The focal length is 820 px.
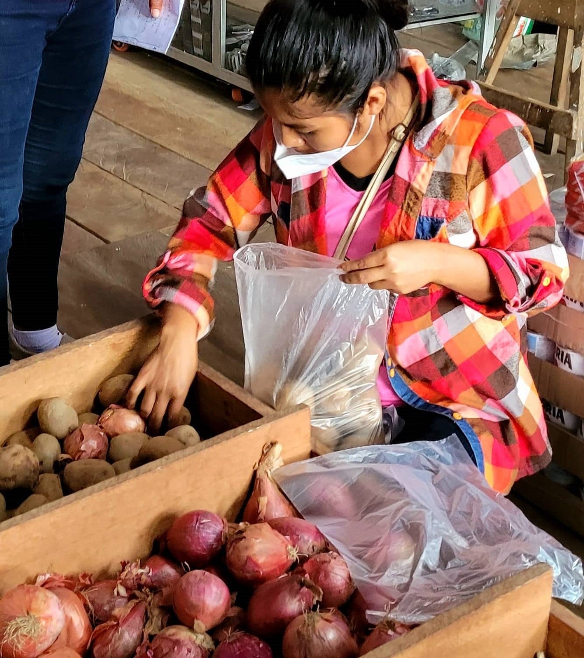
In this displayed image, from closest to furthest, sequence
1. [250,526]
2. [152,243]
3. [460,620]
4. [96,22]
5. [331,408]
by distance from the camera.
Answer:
[460,620]
[250,526]
[331,408]
[96,22]
[152,243]

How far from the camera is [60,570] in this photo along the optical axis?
781 mm

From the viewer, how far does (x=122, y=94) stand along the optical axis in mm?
3252

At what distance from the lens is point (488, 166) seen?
0.94 metres

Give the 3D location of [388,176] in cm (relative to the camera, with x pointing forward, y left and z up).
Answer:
(103, -12, 19)

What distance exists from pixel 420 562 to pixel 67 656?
1.06 ft

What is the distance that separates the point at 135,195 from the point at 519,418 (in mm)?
1613

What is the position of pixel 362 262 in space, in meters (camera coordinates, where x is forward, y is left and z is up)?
(0.86, -0.07, 0.07)

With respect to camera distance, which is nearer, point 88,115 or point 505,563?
point 505,563

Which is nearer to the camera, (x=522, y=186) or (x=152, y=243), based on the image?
(x=522, y=186)

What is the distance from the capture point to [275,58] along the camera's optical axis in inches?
34.0

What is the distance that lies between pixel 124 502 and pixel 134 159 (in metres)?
2.04

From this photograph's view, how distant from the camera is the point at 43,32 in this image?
3.65 feet

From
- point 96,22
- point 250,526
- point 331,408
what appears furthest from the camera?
point 96,22

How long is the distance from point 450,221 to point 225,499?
0.41 meters

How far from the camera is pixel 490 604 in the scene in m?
0.66

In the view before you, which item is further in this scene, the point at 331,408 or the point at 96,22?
the point at 96,22

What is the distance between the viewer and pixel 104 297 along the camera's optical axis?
1598 millimetres

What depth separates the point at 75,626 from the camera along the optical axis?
0.71 metres

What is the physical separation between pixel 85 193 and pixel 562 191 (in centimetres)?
144

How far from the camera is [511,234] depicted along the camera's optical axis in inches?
37.5

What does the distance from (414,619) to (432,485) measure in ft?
0.61

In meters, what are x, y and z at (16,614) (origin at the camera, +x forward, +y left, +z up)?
(0.69, 0.23, -0.24)
